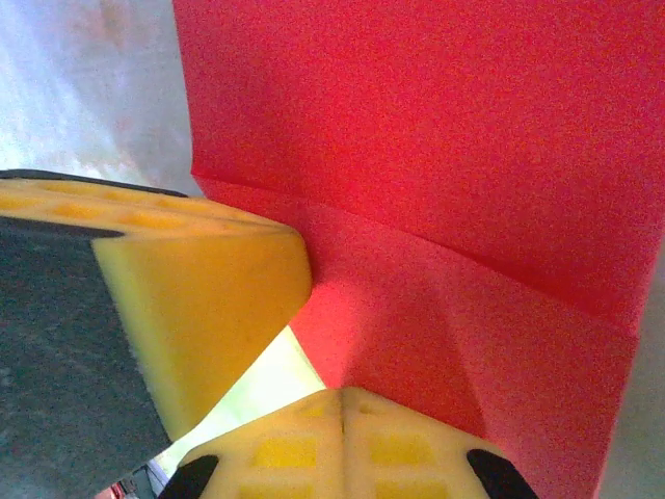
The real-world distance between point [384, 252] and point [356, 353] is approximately 0.026 metres.
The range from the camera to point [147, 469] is 0.291 metres.
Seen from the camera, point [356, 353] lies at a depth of 0.087 metres.
